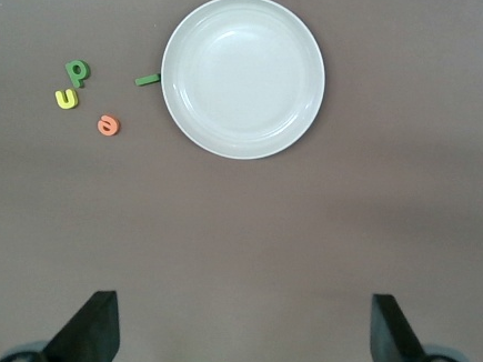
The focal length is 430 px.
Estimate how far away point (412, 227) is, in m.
0.581
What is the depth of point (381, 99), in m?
0.542
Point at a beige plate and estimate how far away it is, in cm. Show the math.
Location: (242, 78)
Opposite edges: (161, 77), (324, 77)
Size in pixels = 324 - 161 = 163 px
Physical size ≈ 19.8 cm
Distance from the camera = focal length · physical size / size in pixels = 430 · 19.8 / 163 = 52.2 cm
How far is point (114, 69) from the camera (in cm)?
54.8
